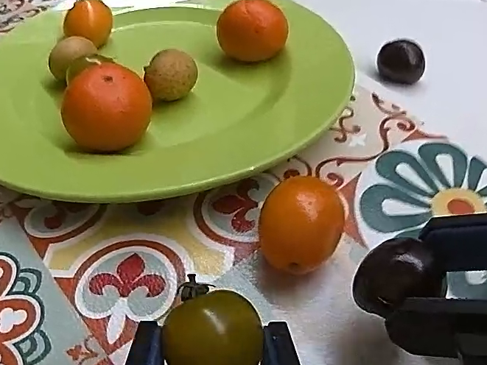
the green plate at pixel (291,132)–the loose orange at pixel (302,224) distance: 5.5cm
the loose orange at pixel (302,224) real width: 2.9cm
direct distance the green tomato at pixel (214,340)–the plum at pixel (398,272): 5.5cm
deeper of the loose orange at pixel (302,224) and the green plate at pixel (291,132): The green plate
